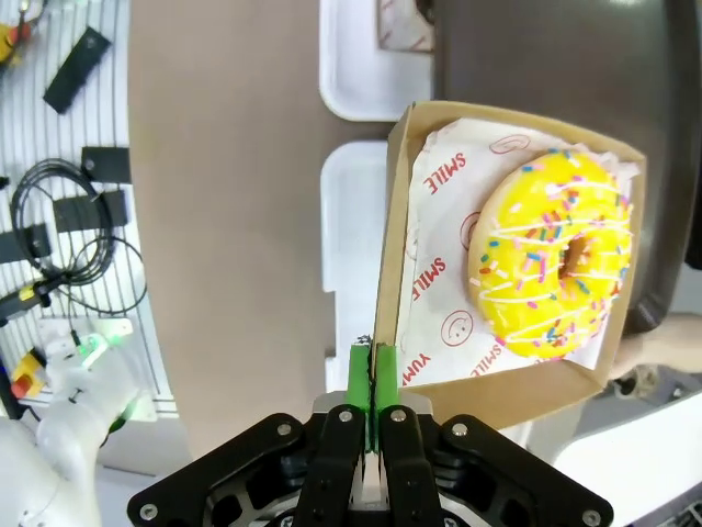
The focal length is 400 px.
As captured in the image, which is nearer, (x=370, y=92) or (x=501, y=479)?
(x=501, y=479)

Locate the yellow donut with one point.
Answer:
[554,253]

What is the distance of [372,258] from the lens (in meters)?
0.502

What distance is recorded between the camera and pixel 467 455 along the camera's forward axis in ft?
0.301

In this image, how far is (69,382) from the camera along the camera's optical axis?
0.538 m

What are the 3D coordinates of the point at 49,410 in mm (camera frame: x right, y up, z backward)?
(-478, -218, -476)

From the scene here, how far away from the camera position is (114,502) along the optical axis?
159.9 centimetres

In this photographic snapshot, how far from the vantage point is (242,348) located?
53.5cm

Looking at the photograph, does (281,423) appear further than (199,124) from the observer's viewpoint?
No

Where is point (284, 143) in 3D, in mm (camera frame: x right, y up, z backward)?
(-78, 153, -452)

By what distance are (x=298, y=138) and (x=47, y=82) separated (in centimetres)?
50.2

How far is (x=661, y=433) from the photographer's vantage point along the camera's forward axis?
775 mm

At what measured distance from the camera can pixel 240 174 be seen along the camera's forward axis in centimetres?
45.9

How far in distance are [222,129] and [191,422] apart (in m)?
0.441

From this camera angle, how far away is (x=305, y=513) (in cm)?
7.2

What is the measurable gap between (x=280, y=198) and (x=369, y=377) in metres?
0.376

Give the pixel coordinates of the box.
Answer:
(393, 242)

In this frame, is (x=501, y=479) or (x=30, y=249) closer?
(x=501, y=479)

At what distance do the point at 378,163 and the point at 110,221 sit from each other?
17.92 inches
